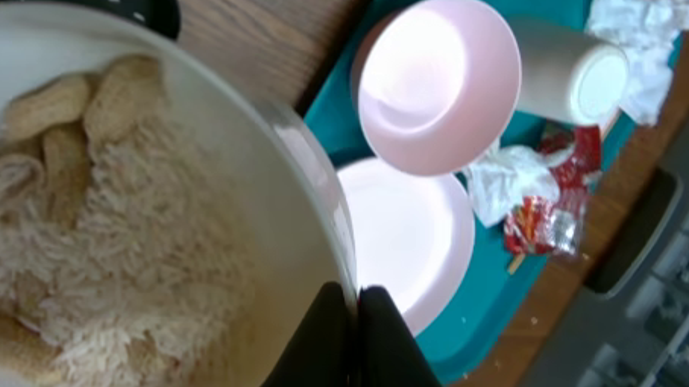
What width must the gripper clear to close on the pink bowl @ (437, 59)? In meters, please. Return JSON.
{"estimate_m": 0.112}
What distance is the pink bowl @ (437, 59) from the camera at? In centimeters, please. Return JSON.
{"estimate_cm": 34.5}
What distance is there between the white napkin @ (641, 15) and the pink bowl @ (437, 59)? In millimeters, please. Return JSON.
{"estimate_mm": 190}
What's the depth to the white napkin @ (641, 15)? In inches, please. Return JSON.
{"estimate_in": 15.8}
